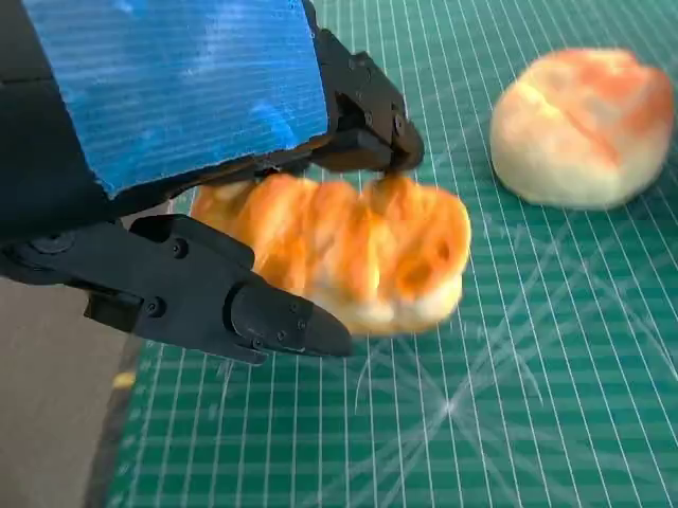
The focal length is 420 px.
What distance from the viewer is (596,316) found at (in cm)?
17.1

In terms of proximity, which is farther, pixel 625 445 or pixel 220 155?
pixel 625 445

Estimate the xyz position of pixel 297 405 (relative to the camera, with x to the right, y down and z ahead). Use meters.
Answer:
(-0.016, 0.058, 0.160)

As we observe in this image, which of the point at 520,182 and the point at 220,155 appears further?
the point at 520,182

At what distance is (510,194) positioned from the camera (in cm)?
20.7

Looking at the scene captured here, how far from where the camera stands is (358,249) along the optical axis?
0.448 feet

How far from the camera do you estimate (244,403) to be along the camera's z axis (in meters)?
0.162

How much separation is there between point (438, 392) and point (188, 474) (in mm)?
98

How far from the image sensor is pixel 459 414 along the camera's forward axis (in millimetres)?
155

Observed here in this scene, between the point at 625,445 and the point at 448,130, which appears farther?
the point at 448,130

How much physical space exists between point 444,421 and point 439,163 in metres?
0.130

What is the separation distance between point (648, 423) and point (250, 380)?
0.149 meters

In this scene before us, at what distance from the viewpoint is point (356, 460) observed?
149 millimetres

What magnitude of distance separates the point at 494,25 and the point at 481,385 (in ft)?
0.811

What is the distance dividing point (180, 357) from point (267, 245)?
0.073 m

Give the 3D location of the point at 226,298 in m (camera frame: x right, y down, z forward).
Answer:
(-0.025, 0.009, 0.092)

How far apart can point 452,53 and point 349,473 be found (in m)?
0.253

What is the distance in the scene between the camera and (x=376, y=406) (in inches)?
6.23

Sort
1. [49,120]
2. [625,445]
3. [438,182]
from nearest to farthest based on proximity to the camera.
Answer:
1. [49,120]
2. [625,445]
3. [438,182]

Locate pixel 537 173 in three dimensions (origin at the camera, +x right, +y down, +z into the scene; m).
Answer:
(0.090, -0.037, 0.185)

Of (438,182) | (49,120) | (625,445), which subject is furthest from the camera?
(438,182)

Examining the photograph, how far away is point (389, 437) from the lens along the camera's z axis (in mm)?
152

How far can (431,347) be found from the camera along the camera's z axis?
169 mm
